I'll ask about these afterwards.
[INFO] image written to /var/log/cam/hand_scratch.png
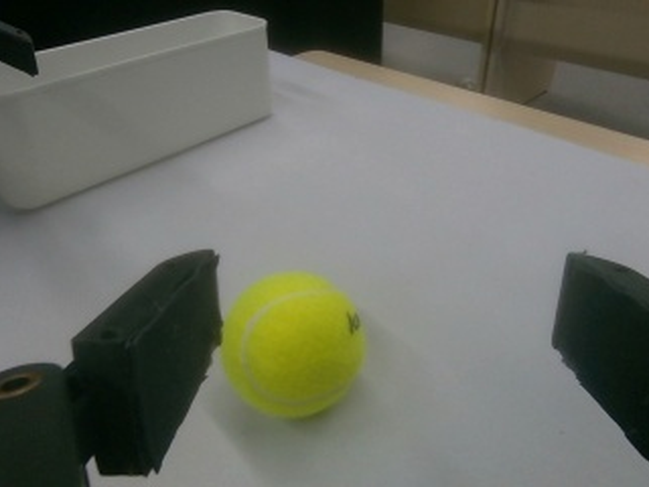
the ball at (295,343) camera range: 18 cm
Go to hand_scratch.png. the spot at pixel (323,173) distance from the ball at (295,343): 24 cm
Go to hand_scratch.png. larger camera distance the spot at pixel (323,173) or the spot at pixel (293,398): the spot at pixel (323,173)
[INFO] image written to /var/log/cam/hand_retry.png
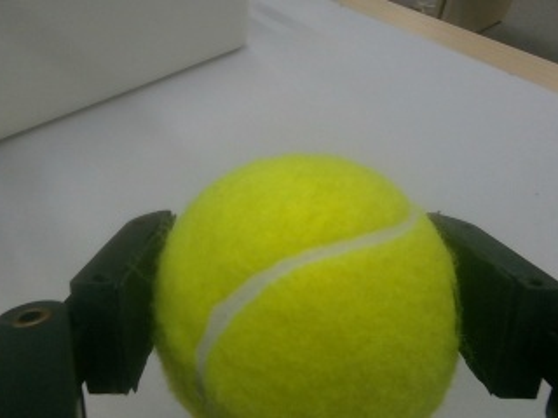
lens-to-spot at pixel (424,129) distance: 29 cm
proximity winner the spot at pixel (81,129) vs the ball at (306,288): the ball at (306,288)
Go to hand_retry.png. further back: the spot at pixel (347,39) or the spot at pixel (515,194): the spot at pixel (347,39)
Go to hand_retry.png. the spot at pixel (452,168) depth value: 26 cm
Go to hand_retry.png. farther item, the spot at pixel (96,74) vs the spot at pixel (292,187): the spot at pixel (96,74)
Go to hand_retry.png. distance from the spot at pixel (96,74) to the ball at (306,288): 28 cm
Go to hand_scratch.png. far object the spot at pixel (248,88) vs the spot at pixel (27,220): the spot at pixel (248,88)
